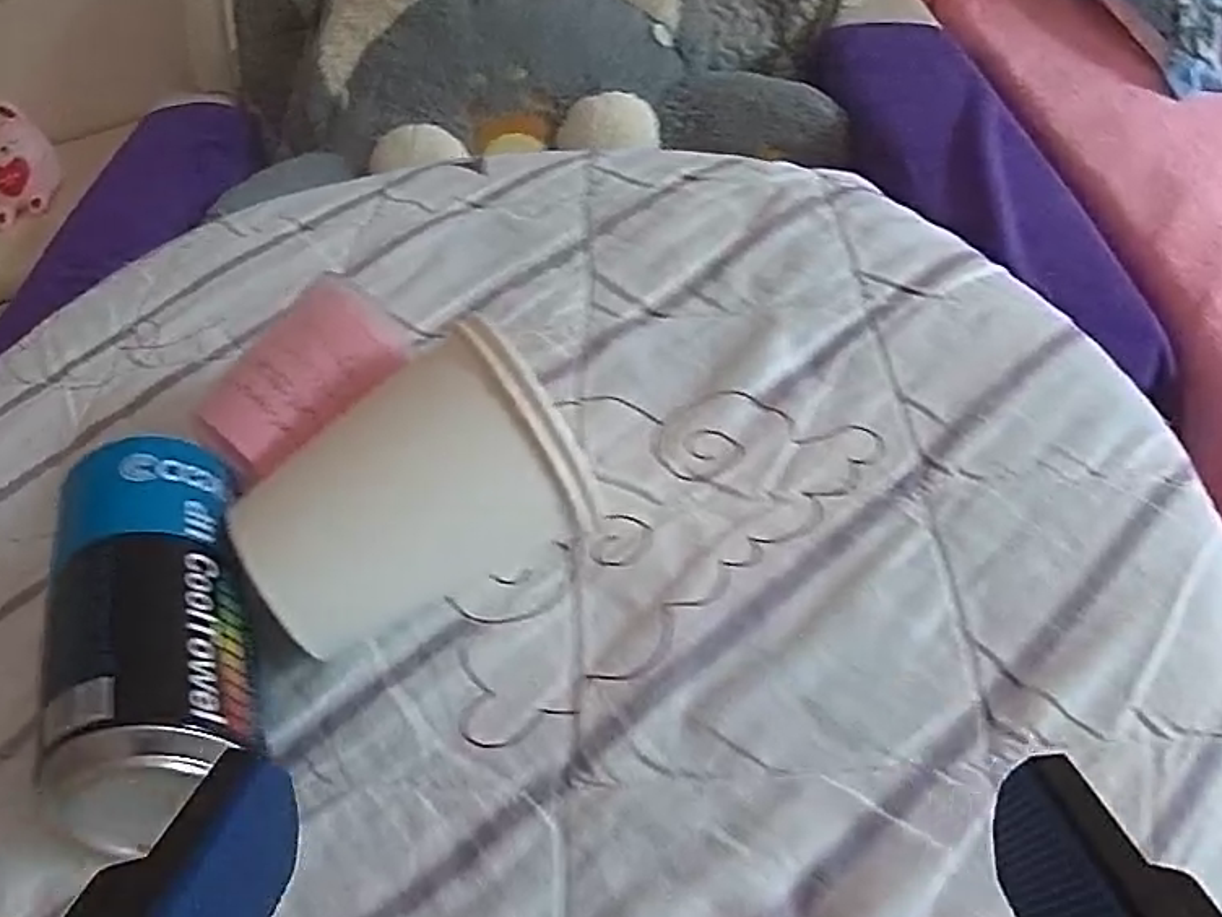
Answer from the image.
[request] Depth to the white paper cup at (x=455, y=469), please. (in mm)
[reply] 265 mm
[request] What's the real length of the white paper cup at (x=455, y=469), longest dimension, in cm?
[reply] 9.4 cm
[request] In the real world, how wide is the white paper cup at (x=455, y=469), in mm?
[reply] 61 mm
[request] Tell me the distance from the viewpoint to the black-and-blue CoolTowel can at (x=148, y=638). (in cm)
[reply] 23.0 cm
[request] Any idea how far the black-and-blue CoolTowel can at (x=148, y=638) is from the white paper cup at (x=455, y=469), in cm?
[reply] 9.3 cm
